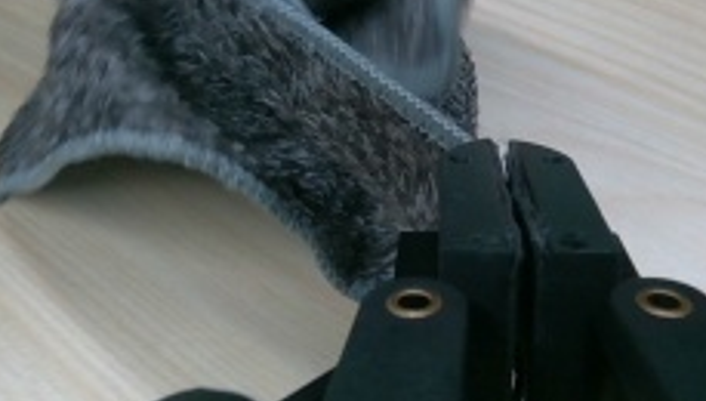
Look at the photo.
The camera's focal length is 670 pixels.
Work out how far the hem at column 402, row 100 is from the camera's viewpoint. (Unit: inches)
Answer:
5.0 in.
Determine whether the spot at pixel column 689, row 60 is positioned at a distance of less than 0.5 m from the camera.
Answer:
Yes.
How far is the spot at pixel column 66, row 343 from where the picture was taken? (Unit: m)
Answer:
0.193 m.
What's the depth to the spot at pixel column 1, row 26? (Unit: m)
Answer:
0.268 m.
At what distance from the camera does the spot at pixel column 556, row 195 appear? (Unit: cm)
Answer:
8.6 cm.
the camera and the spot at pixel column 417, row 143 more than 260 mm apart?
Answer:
No.
